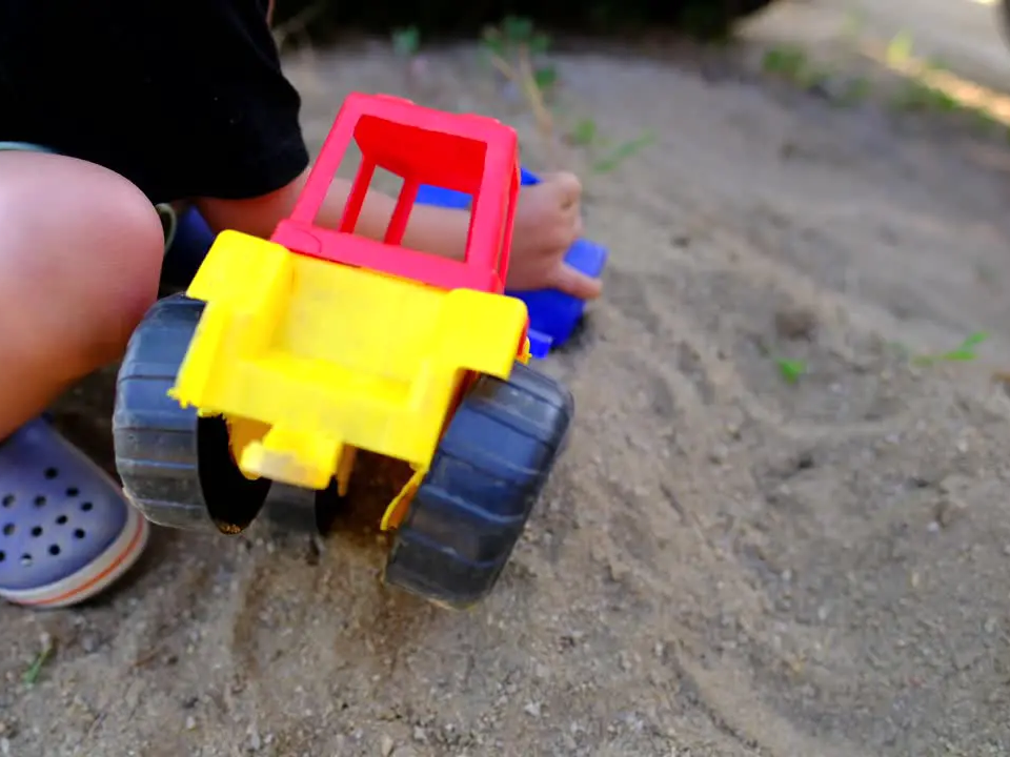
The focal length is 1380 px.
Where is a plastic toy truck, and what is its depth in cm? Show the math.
Position in the image: (357, 365)
Edges: (196, 527), (519, 176)
Span in the image = √((519 - 196)² + (527 - 176)²) = 477 px
True span ≈ 16.5 cm
Distance = focal length · true span / span in the image = 1380 · 16.5 / 477 = 47.7 cm
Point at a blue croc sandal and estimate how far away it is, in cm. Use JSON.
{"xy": [28, 516], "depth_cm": 61.0}
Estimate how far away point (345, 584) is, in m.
0.606
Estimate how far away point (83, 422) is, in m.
0.680
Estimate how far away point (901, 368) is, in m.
0.748
